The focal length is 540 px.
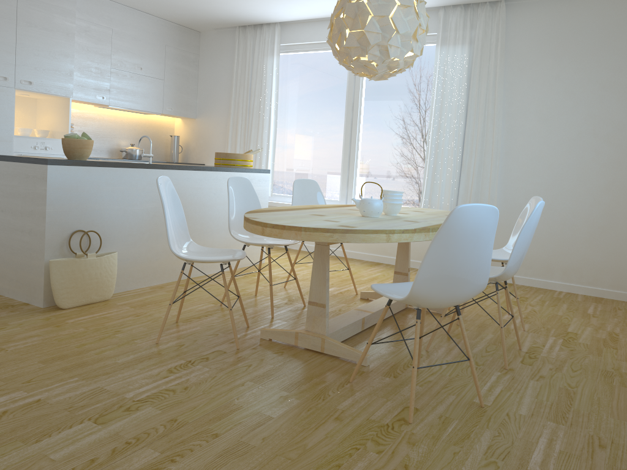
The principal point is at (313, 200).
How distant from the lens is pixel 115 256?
3754 millimetres

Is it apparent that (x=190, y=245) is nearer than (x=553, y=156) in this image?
Yes

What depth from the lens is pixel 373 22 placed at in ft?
10.4

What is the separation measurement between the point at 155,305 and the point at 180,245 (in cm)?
76

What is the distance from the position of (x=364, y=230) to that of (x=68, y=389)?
146 centimetres

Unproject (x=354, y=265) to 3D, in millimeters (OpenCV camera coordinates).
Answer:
(432, 681, 5670)

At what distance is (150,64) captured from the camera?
6.56 m

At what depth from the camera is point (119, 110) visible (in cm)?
655

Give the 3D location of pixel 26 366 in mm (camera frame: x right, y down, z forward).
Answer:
(-1331, 766, 2508)

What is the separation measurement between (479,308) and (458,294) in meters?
2.07

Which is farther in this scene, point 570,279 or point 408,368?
point 570,279

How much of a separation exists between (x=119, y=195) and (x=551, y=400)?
3003 millimetres

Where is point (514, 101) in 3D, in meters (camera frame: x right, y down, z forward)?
(1.94, -0.96, 5.22)

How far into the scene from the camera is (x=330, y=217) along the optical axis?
3.05m

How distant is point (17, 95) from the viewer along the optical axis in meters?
5.52

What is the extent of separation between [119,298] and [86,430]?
191 centimetres

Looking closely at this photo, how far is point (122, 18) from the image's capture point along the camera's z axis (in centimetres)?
615

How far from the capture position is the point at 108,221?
3823 millimetres

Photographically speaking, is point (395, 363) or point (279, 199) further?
point (279, 199)

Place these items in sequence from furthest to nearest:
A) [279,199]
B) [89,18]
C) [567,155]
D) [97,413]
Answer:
[279,199]
[89,18]
[567,155]
[97,413]

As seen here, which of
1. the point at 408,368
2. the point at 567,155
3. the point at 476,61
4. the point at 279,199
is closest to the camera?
the point at 408,368

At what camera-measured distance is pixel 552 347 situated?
3.31m

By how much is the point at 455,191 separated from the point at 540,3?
1.93 metres
